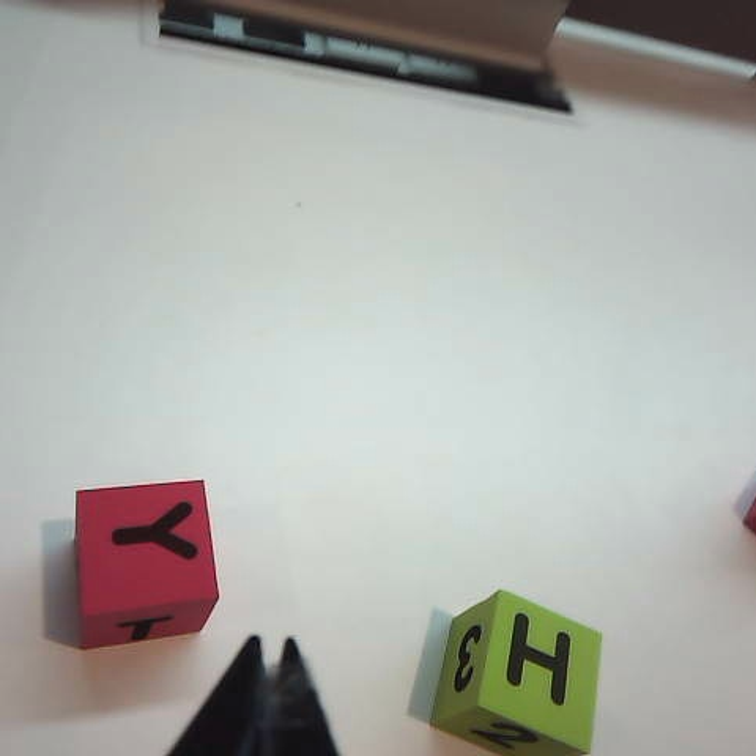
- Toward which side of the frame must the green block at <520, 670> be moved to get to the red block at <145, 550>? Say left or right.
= left
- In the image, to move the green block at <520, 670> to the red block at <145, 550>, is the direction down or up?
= up
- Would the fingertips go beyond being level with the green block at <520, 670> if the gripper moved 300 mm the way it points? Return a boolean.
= True
